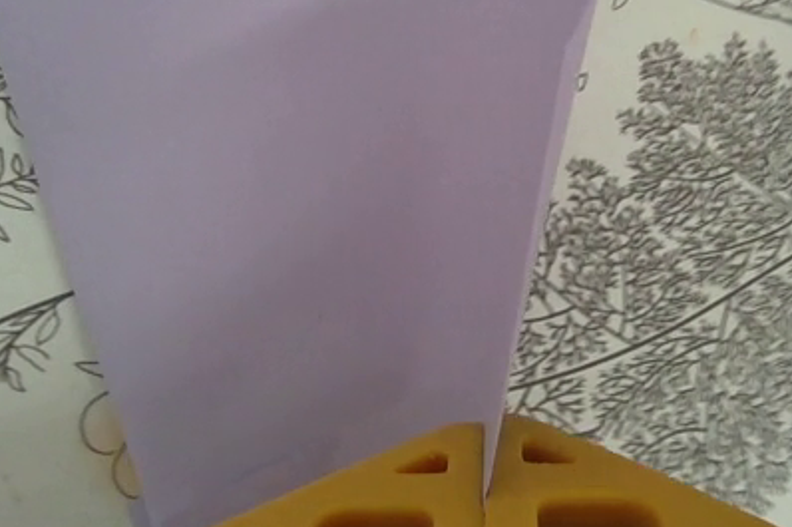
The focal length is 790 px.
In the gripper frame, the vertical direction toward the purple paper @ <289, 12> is up.
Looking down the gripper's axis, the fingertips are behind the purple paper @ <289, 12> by 53 millimetres.
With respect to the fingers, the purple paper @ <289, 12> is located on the left.
